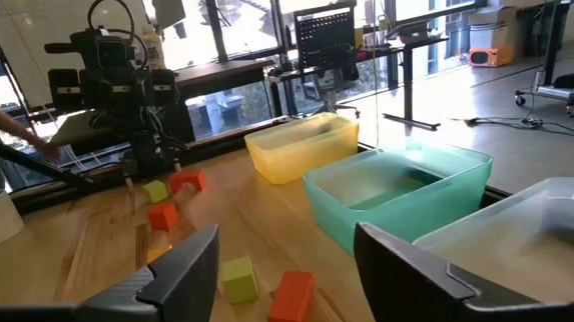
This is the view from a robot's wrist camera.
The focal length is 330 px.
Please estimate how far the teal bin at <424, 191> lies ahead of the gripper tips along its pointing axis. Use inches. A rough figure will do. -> 8 in
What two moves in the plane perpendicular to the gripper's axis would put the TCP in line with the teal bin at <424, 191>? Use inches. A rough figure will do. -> 6 in to the right; 3 in down
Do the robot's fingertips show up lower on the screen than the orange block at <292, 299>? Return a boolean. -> false
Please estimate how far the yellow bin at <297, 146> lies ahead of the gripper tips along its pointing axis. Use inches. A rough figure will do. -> 17 in
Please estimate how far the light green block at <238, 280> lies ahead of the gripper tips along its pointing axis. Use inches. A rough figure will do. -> 7 in
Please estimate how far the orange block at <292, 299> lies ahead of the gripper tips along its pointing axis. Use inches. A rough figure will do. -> 6 in
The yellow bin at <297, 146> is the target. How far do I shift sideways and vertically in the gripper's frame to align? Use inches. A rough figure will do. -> 2 in to the right; 3 in down
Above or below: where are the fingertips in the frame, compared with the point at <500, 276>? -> above
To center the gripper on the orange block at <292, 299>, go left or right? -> right
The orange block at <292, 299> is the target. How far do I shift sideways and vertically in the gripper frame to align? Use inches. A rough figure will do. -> 1 in to the right; 6 in down
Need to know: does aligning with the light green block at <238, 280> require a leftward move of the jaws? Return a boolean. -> true
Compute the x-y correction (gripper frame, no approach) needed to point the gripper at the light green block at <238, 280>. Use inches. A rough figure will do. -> 1 in to the left; 6 in down
